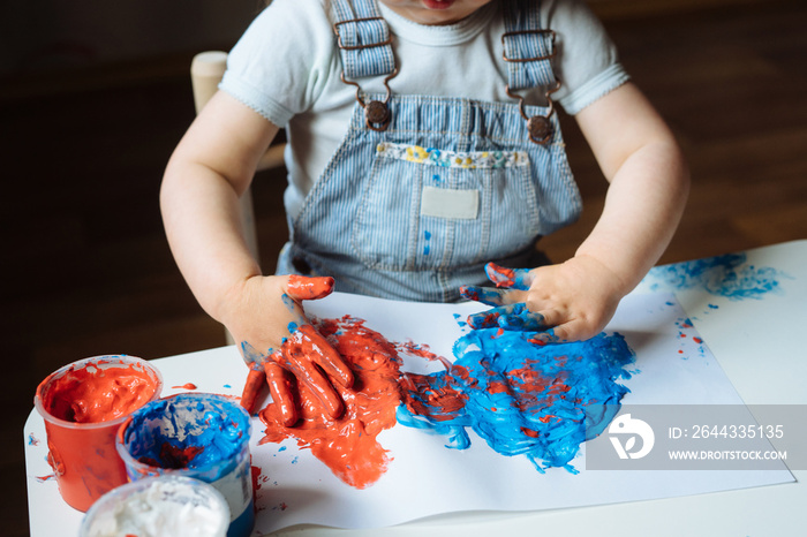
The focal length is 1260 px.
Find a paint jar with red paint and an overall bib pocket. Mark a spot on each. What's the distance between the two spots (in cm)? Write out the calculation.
Paint jar with red paint: pixel (92, 421), depth ≈ 61.3 cm
Overall bib pocket: pixel (443, 208), depth ≈ 80.0 cm
Difference across the image ≈ 21.0 cm
Depth difference = 80.0 − 61.3 = 18.7 cm
Total distance = √(difference across the image² + depth difference²) = √(21.0² + 18.7²) = 28.1 cm
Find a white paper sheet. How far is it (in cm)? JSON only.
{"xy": [482, 464], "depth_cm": 62.8}
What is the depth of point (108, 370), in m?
0.630
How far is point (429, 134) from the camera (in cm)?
78.3
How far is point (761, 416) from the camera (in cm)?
66.6
